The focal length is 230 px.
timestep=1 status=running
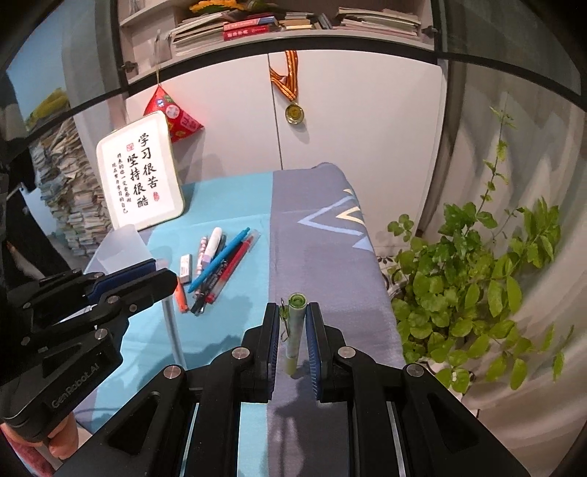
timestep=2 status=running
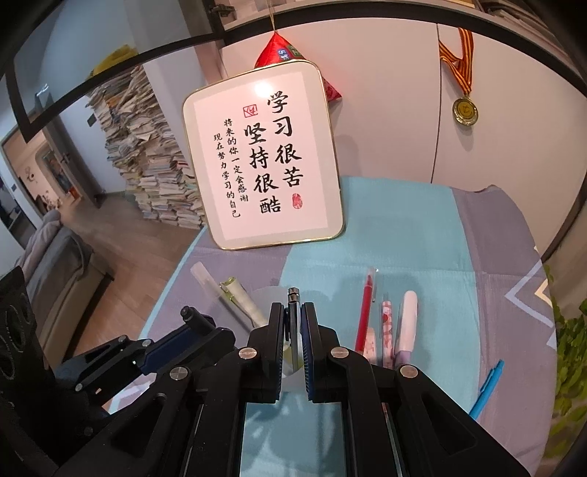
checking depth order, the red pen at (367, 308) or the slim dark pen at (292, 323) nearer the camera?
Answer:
The slim dark pen is in front.
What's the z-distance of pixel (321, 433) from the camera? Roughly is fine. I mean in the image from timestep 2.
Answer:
The camera is 6 inches from pixel (321, 433).
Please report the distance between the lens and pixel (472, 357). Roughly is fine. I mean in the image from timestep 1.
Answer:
Estimated at 13 inches.
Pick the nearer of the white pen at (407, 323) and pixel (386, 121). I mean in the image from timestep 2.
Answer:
Pretty sure it's the white pen at (407, 323).
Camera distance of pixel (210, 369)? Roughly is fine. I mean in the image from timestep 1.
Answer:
Roughly 3 inches from the viewpoint.
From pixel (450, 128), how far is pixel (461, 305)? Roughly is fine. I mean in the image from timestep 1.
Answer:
It comes to 22 inches.
